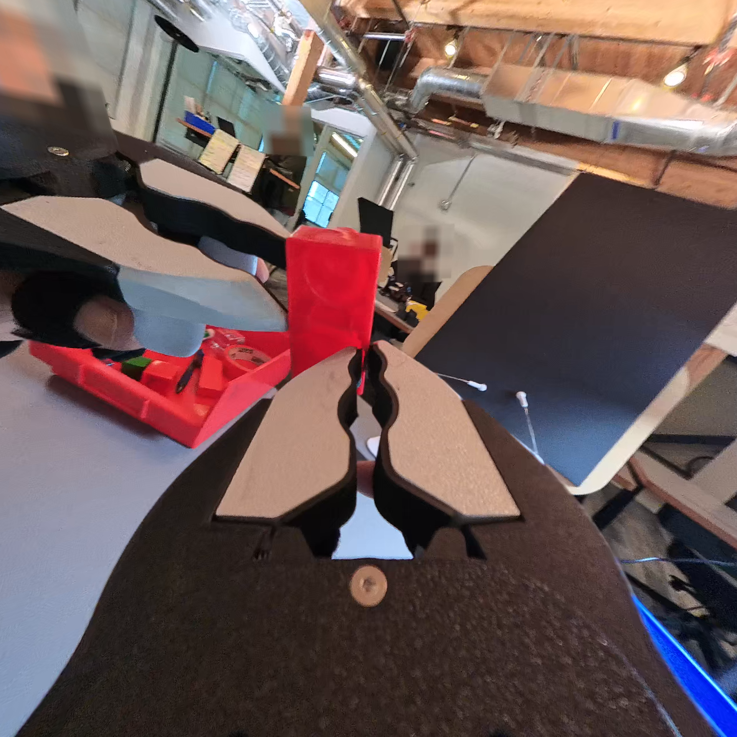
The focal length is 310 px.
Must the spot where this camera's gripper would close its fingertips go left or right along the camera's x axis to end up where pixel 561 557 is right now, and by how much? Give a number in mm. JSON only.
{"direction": "right", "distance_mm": 36}

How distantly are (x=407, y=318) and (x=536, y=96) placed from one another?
2.389m

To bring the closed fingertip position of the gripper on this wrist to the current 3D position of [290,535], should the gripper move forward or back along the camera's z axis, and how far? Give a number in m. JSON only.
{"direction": "back", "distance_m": 0.084}

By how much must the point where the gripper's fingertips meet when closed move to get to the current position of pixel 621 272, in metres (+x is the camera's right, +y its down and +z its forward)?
(0.373, -0.132, 0.311)

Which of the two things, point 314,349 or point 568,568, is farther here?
point 314,349

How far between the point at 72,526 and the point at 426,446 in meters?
0.315

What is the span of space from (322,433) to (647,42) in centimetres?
432.9

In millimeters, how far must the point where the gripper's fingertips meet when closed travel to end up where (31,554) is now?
284

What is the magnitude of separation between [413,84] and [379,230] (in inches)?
152.51

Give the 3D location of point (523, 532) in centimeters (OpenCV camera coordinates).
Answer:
(3.0, 3.2, 6.0)

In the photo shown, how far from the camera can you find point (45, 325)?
119 millimetres

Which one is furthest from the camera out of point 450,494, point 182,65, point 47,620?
point 182,65

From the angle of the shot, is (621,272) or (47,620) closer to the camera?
(47,620)

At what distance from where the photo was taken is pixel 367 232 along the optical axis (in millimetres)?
2138

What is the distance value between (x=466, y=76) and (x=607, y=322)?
12.432 feet

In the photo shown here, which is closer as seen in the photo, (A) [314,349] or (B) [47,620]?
(A) [314,349]

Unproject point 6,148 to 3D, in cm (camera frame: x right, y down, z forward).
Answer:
(-12.6, -7.6, 10.7)

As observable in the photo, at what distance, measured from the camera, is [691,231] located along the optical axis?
0.442 meters

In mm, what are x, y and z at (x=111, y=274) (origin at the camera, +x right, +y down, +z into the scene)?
(-81, -30, 98)

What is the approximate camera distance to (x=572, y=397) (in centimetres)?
42.0

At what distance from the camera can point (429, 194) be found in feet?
16.229

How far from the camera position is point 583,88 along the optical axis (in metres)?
2.433

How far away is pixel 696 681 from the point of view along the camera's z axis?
0.968 ft

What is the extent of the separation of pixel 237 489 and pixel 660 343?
0.536 meters

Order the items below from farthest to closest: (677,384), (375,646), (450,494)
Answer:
(677,384) → (450,494) → (375,646)

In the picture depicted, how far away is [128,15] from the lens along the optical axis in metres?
4.367

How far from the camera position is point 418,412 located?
9.0cm
